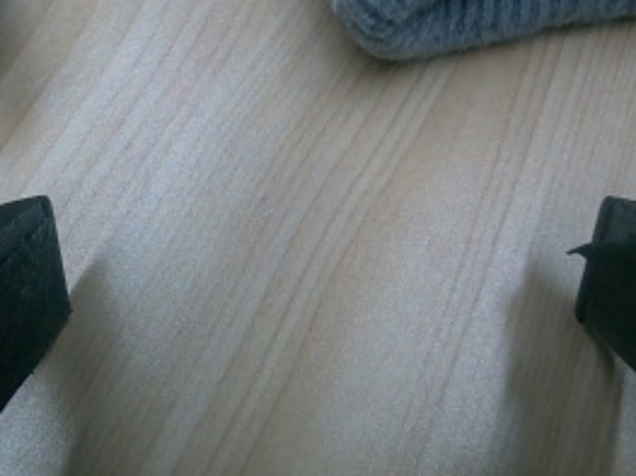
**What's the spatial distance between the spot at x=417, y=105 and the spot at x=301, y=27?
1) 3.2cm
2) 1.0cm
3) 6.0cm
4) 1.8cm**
1)

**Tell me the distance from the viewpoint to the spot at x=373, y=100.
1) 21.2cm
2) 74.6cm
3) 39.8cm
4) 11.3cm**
4)

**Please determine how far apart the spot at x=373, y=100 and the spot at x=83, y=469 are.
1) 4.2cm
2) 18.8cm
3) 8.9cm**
3)

